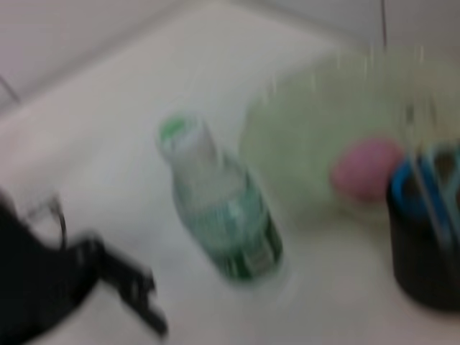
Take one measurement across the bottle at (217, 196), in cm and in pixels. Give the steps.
Real span ≈ 5.7 cm
Endpoints: (180, 219), (250, 176)
Span in pixels = √((250 − 180)² + (219 − 176)²) = 82 px
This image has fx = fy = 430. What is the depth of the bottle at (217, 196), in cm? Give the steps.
Depth = focal length × real span ÷ span in pixels = 430 × 5.7 ÷ 82 = 29.9 cm
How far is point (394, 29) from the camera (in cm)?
49.6
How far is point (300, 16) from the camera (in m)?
0.599
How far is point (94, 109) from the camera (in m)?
0.592
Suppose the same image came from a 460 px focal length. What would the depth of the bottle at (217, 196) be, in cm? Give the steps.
Depth = focal length × real span ÷ span in pixels = 460 × 5.7 ÷ 82 = 32.0 cm
